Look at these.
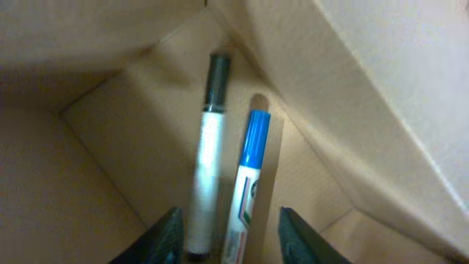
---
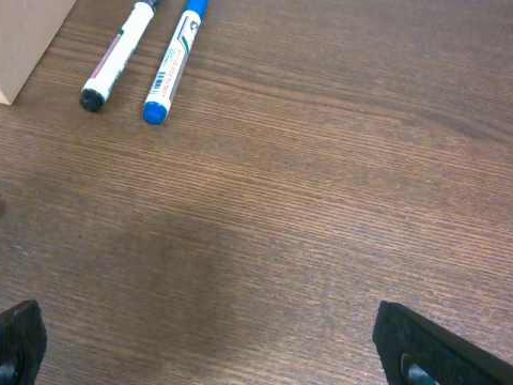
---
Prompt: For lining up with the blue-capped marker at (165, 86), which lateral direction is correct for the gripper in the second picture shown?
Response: left

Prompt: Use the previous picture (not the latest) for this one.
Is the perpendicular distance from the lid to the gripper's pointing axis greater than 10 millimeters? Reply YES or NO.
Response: YES

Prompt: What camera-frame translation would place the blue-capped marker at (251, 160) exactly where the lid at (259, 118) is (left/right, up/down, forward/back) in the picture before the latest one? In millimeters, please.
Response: 6 to the right, then 28 up, then 2 forward

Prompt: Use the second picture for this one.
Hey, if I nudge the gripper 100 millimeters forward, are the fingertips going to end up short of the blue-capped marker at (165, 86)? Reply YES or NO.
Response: YES

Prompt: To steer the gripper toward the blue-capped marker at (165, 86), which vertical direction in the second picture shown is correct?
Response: up

